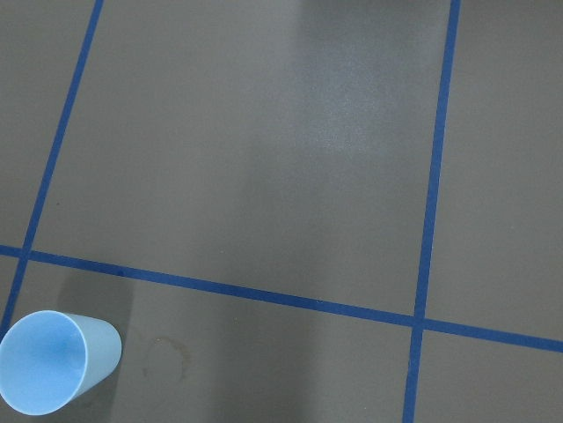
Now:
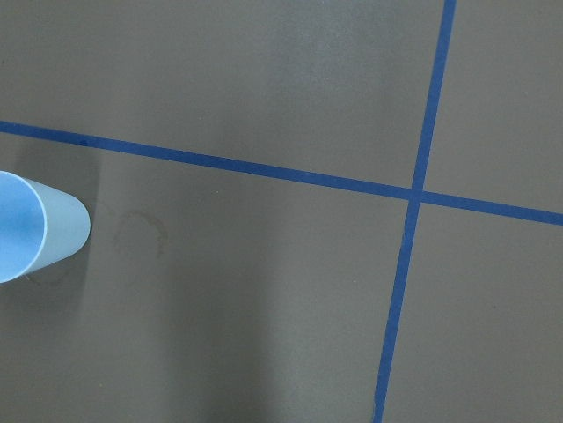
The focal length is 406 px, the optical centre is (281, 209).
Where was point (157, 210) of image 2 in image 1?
[182, 335]
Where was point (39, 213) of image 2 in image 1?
[77, 340]
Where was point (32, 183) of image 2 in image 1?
[75, 318]
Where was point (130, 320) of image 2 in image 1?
out of view
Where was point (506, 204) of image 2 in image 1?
[504, 331]
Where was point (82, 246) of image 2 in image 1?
[113, 369]
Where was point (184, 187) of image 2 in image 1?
[206, 314]
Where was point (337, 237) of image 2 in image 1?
[346, 362]
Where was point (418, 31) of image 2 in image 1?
[411, 176]
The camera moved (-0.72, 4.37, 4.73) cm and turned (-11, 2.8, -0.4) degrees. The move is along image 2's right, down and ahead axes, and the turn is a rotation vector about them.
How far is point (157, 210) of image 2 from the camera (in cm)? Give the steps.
Match in image 1: (182, 335)
Lens distortion: small
Corrected for the turn = (182, 335) rotated by (11, -2.8, 0.4) degrees = (164, 254)
Parallax in y = 254 − 210 = 44 px
Pixels from centre = 254 − 209 = 45 px
Depth = (focal length × move down − pixels from centre × move ahead) / parallax = (406 × 4.37 − 45 × 4.73) / 44 = (1774.22 − 212.85) / 44 = 1561.37 / 44 = 35.5 cm
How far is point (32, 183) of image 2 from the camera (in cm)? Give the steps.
Match in image 1: (75, 318)
Lens distortion: small
Corrected for the turn = (75, 318) rotated by (11, -2.8, 0.4) degrees = (56, 238)
Parallax in y = 238 − 183 = 55 px
Pixels from centre = 238 − 209 = 29 px
Depth = (focal length × move down − pixels from centre × move ahead) / parallax = (406 × 4.37 − 29 × 4.73) / 55 = (1774.22 − 137.17) / 55 = 1637.05 / 55 = 29.8 cm
